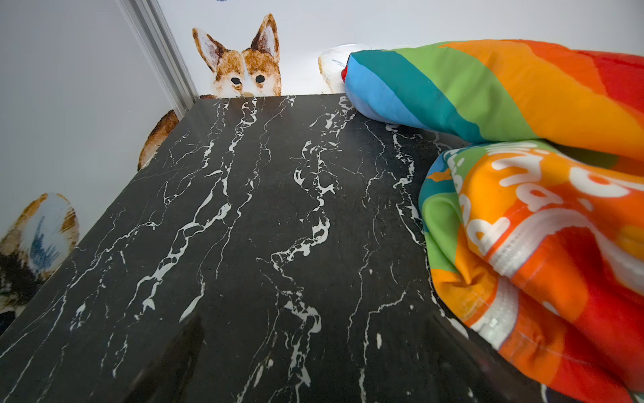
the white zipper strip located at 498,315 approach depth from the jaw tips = 35 millimeters.
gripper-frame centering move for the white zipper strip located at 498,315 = Right 118 millimeters, then down 42 millimeters.
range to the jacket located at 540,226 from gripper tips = 142 millimeters.
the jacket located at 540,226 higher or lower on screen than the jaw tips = Higher.
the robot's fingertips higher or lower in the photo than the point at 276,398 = Higher.
